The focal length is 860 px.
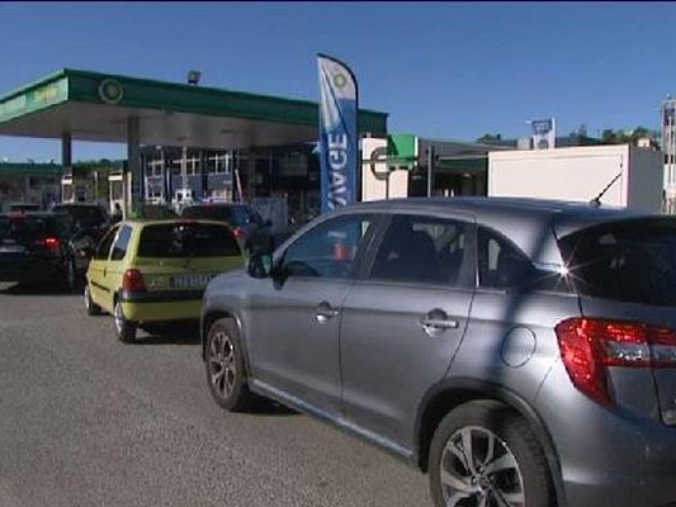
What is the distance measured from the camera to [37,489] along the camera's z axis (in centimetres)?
521

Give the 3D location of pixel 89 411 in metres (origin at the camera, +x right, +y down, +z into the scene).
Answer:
(-2.05, 1.30, 7.12)

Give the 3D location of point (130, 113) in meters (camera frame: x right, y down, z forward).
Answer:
(-7.50, -5.05, 31.13)

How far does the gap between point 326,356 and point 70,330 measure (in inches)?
277

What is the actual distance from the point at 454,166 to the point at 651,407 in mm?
35803

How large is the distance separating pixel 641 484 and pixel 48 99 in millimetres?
26683

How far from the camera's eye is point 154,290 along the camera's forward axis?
33.5ft

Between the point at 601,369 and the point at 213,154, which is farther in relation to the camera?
the point at 213,154

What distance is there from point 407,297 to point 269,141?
42453 mm

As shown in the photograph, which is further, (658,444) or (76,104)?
(76,104)

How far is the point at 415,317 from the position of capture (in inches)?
185

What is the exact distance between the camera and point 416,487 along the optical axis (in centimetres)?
529

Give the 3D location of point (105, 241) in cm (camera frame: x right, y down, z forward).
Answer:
(-323, -17, 1202)

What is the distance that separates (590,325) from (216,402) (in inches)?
164

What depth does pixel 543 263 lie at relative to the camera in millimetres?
4181

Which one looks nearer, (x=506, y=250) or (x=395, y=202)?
(x=506, y=250)

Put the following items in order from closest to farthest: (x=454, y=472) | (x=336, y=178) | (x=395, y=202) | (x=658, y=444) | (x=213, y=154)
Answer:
(x=658, y=444), (x=454, y=472), (x=395, y=202), (x=336, y=178), (x=213, y=154)

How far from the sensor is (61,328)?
11.7 m

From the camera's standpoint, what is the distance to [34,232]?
16563 millimetres

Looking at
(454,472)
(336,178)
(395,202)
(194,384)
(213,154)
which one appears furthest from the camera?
(213,154)

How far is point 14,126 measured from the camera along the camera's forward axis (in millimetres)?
36351

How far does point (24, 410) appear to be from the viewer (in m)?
7.19

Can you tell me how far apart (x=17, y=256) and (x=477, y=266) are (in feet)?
44.1
